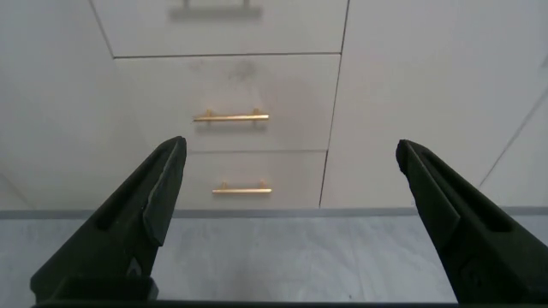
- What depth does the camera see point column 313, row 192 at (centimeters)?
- It's roughly 74.8 cm from the lens.
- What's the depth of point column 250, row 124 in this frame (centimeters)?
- It's roughly 58.5 cm from the lens.
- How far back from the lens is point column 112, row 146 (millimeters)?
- Roughly 626 mm from the viewpoint.
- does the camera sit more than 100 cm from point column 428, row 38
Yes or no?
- no
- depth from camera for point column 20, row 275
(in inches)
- It's roughly 26.5 in from the lens.
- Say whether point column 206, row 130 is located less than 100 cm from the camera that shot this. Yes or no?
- yes
